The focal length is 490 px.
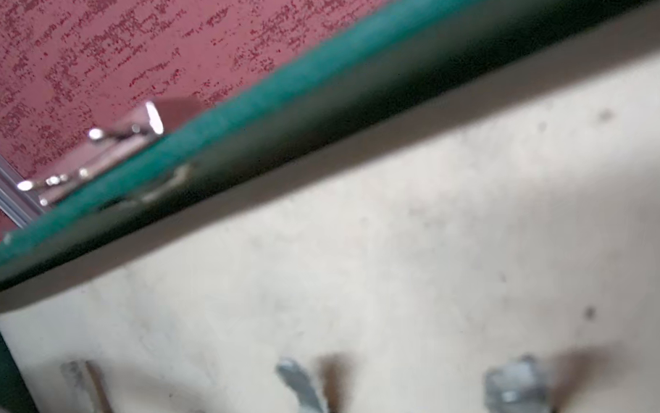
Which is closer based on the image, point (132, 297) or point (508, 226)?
point (508, 226)

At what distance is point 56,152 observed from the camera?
25.19 inches

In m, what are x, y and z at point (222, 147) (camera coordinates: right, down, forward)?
(-0.014, -0.007, 0.069)

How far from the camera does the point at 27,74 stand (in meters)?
0.582

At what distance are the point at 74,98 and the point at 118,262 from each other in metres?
0.528

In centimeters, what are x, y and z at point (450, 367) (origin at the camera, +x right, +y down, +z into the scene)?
(1.8, 2.2, 6.8)

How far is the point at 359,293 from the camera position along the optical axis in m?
0.075

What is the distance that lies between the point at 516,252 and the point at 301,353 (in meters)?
0.044

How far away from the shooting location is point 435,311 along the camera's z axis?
6.7 cm

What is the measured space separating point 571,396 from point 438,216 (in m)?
0.028

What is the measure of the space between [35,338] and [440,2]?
0.145m

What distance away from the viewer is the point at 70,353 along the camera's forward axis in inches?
5.36

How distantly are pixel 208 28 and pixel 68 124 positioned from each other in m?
0.237

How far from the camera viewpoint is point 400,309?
0.233 feet

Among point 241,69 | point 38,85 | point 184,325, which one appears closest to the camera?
point 184,325

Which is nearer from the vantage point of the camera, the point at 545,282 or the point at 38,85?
the point at 545,282

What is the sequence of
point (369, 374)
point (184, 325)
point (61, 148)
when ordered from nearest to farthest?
point (369, 374) → point (184, 325) → point (61, 148)

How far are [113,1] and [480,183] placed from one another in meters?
0.505

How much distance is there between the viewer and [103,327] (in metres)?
0.124

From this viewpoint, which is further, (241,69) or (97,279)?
(241,69)

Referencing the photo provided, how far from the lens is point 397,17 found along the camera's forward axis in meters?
0.050

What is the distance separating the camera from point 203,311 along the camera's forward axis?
100 millimetres

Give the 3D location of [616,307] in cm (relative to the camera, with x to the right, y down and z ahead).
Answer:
(3.3, 1.1, 5.3)
